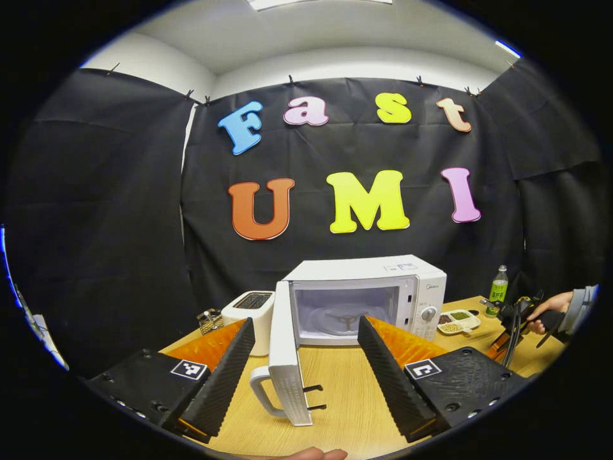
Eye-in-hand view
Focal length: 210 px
**The surface at (462, 337) from the surface at (255, 316), distance? A rough figure will do.**
57 cm

**Is the surface at (423, 310) located more distant from the camera compared to the surface at (360, 251)? (Y/N)**
N

**How far is the surface at (423, 310) located from the surface at (468, 138)? A rough figure will do.**
99 cm

**Find the depth of the surface at (462, 337). A rough figure will do.**
37 cm

**Compare the surface at (255, 316) with the surface at (468, 138): which one is closer to the camera?**
the surface at (255, 316)

